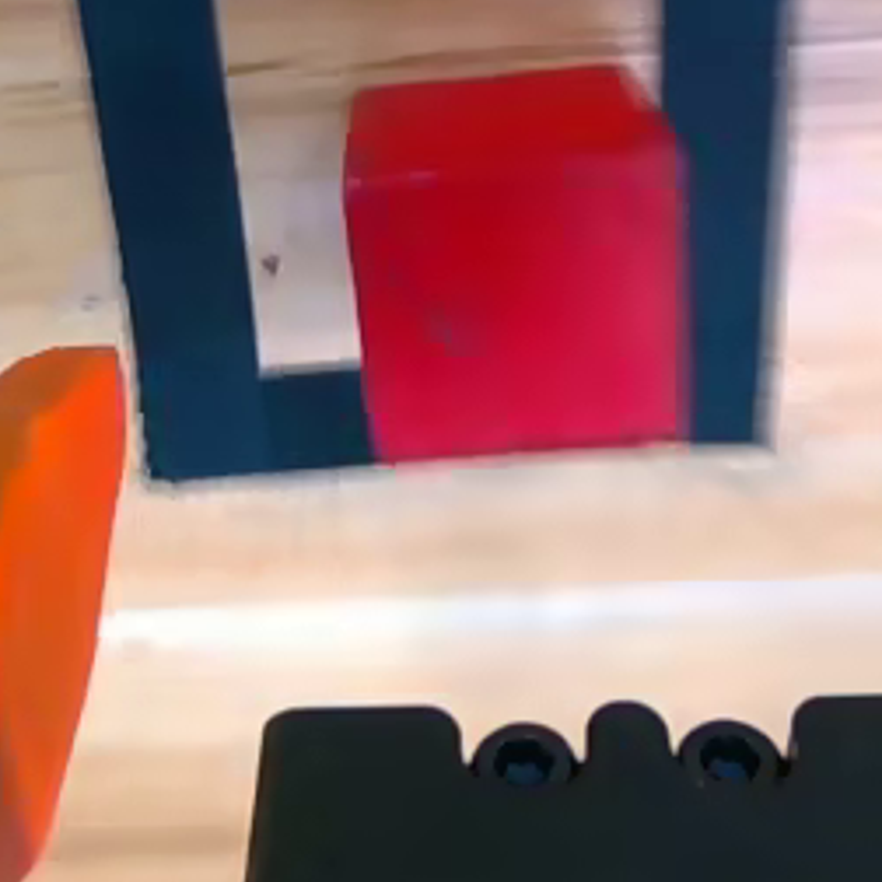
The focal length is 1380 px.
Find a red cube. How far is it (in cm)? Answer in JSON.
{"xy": [519, 306], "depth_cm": 16.9}
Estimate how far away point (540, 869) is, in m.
0.07
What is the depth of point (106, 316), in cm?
21.4
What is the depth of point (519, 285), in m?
0.17
